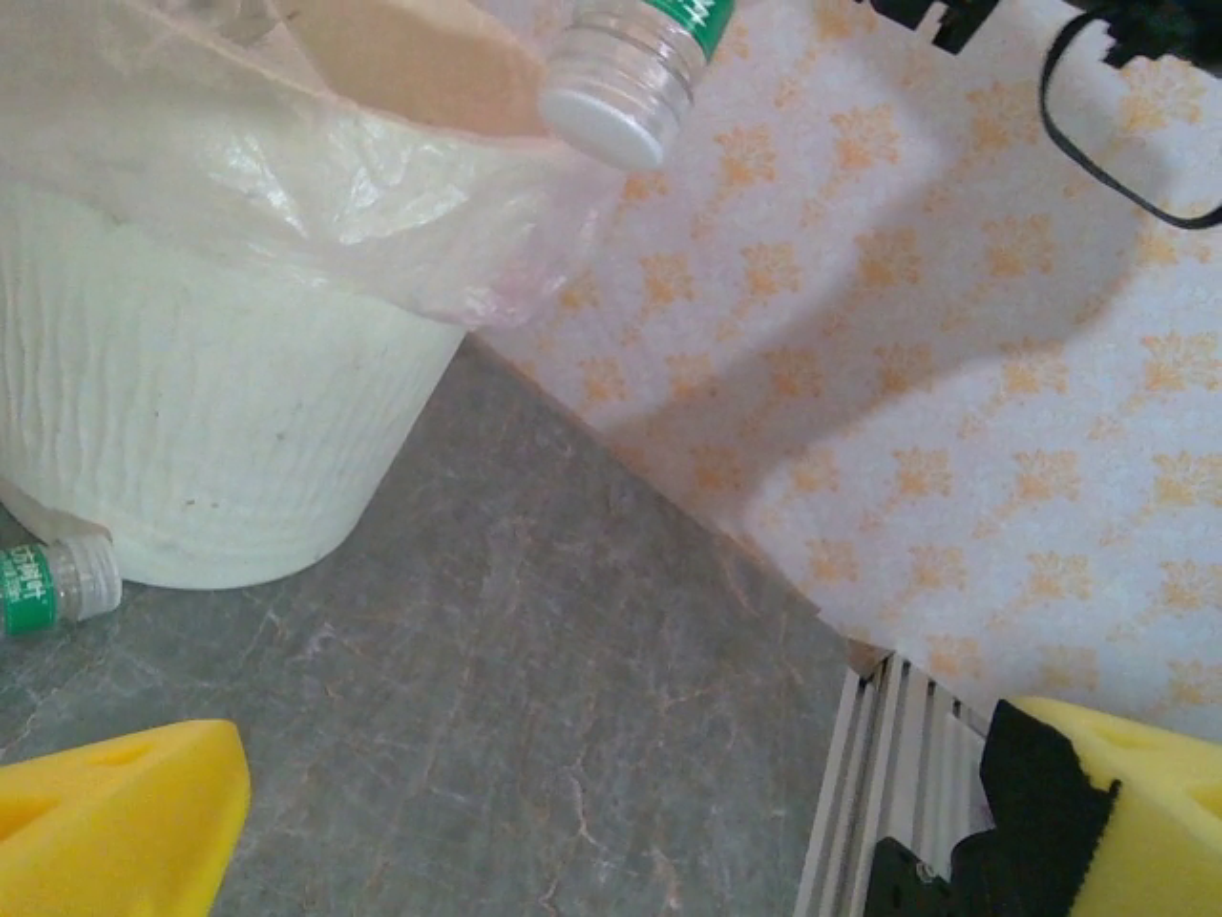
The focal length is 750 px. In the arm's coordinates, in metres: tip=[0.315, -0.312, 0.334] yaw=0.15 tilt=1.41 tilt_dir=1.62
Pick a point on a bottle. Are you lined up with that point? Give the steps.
Bottle: at (631, 62)
Spot straight below the gripper: below the image
Gap right in the image ~ -0.020 m
Gap up in the image ~ 0.159 m
Image right, in the arm's axes = (cos(yaw), sin(yaw)) = (cos(0.15), sin(0.15)) = (0.989, 0.149)
Image up, in the arm's axes = (-sin(yaw), cos(yaw)) = (-0.149, 0.989)
Move = gap right * image right + gap up * image up = -0.020 * (0.989, 0.149) + 0.159 * (-0.149, 0.989) = (-0.043, 0.154) m
Goal = tip + move = (0.315, -0.312) + (-0.043, 0.154) = (0.272, -0.158) m
Distance to move = sqrt((-0.043)**2 + 0.154**2) = 0.160 m
Lined up (within 0.02 m)? 0.160 >= 0.02, so no
